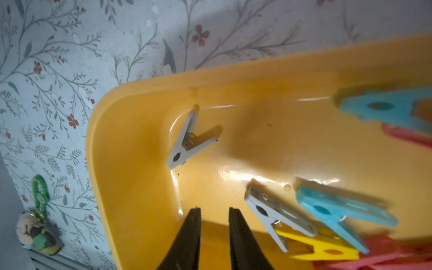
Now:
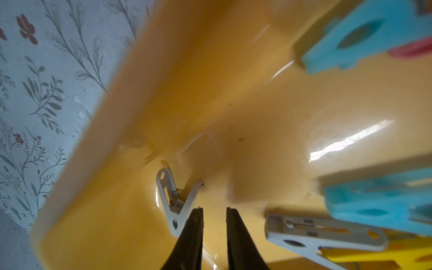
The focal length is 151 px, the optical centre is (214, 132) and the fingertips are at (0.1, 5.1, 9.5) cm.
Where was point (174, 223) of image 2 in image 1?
[176, 156]
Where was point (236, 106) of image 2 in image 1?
[281, 101]
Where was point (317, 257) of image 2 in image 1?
[270, 227]
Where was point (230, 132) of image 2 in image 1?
[265, 116]
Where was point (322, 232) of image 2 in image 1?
[283, 212]
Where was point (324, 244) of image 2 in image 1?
[280, 219]
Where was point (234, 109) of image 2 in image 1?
[278, 102]
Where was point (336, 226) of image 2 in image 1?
[291, 214]
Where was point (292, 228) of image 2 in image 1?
[265, 201]
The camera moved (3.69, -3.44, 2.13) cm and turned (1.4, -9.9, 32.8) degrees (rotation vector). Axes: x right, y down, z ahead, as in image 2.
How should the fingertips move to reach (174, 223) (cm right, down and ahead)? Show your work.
Same point in image 1: (176, 156)
Lens distortion: small
With the camera's turn undone = (176, 156) rotated by (-1.4, 9.9, -32.8) degrees = (221, 168)
Parallax in y = 168 - 223 = -55 px
Pixels from centre = 168 - 132 = 36 px
Depth = (focal length · move down - pixels from centre · move ahead) / parallax = (151 · (-3.44) - 36 · 2.13) / (-55) = (-519.44 - 76.68) / (-55) = -596.12 / (-55) = 10.8 cm
Right of the camera ≈ -2.9 cm
Down from the camera ≈ 6.1 cm
Offset = (right, down, depth) - fingertips = (-2.9, 6.1, 10.8) - (0.1, 5.1, 9.5) = (-3.0, 1.0, 1.3) cm
Between the fingers? maybe
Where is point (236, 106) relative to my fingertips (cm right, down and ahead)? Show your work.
Same point in image 1: (281, 101)
Lens distortion: small
With the camera's turn undone = (281, 101) rotated by (-1.4, 9.9, -32.8) degrees = (283, 61)
Parallax in x = 283 - 236 = 47 px
Pixels from centre = 283 - 214 = 69 px
Depth = (focal length · move right - pixels from centre · move ahead) / parallax = (151 · 3.69 - 69 · 2.13) / 47 = (557.19 - 146.97) / 47 = 410.22 / 47 = 8.7 cm
Right of the camera = (x - centre x) · depth / focal length = (236 - 214) · 8.7 / 151 = 1.3 cm
Down from the camera = (y - centre y) · depth / focal length = (106 - 132) · 8.7 / 151 = -1.5 cm
Offset = (right, down, depth) - fingertips = (1.3, -1.5, 8.7) - (0.1, 5.1, 9.5) = (1.2, -6.6, -0.8) cm
Between the fingers? no
